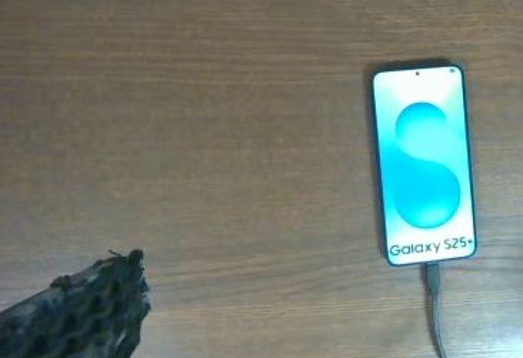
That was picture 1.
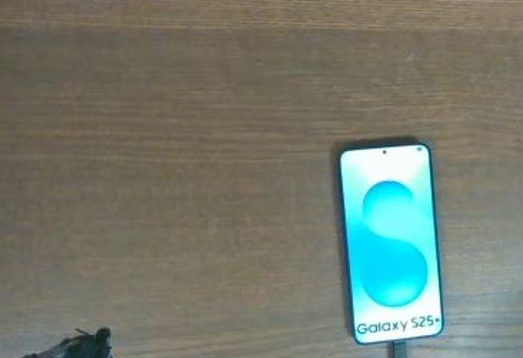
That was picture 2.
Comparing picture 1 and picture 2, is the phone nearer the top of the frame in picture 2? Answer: No
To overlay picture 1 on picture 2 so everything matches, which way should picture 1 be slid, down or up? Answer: Down
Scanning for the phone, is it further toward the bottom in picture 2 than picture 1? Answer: Yes
